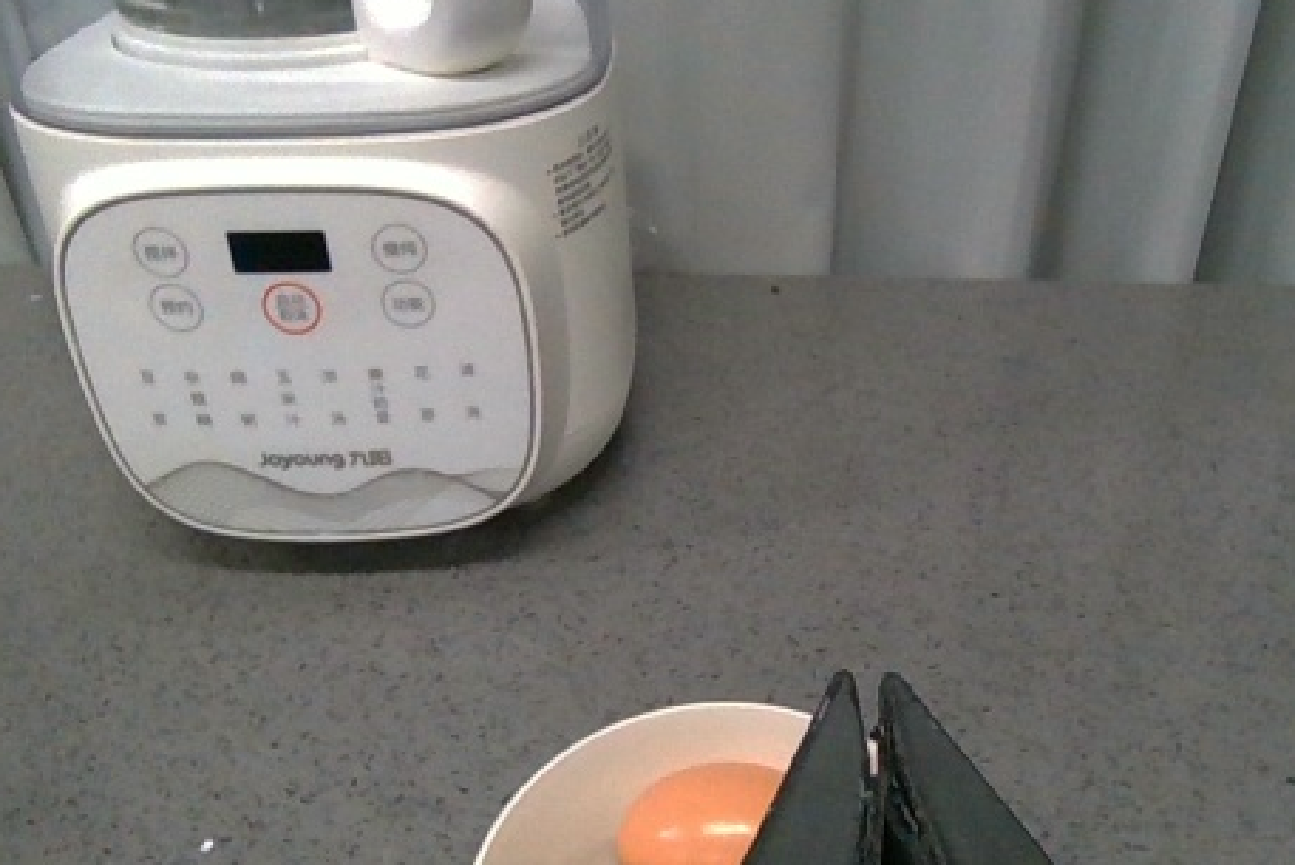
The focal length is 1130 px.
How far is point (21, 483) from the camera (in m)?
0.477
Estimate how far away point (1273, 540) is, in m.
0.447
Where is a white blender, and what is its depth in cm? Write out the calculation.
Pixel: (327, 151)
Edges: (24, 147), (616, 147)
Apparent size = 616 − 24 = 592 px
Real size ≈ 18.8 cm
Depth = focal length × real size ÷ apparent size = 1130 × 18.8 ÷ 592 = 35.9 cm
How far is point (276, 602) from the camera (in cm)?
41.3
